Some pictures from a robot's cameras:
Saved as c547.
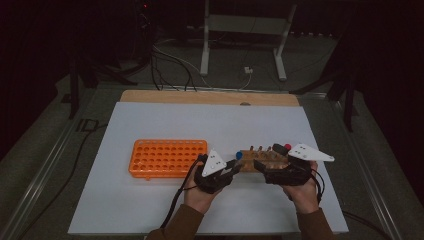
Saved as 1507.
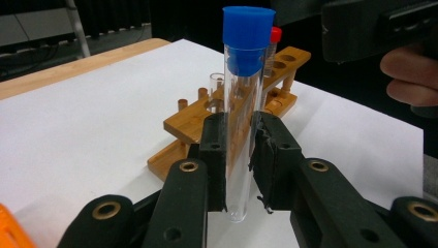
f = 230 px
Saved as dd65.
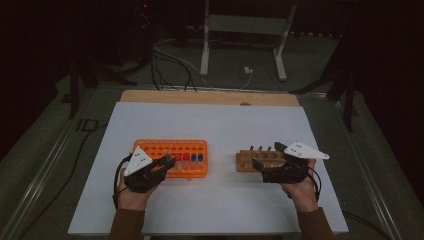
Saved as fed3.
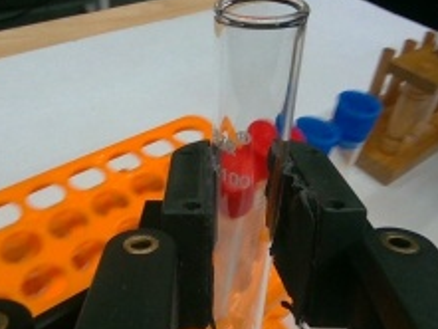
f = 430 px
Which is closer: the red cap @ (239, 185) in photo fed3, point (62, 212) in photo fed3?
the red cap @ (239, 185) in photo fed3
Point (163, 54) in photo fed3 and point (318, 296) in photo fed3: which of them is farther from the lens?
point (163, 54) in photo fed3
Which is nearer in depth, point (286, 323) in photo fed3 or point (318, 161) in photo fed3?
point (318, 161) in photo fed3
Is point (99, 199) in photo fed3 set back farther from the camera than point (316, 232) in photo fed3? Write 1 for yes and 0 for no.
1
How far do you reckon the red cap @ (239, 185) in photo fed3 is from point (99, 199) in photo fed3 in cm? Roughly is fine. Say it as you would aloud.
fifteen centimetres
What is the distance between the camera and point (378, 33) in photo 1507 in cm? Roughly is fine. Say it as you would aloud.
nine centimetres
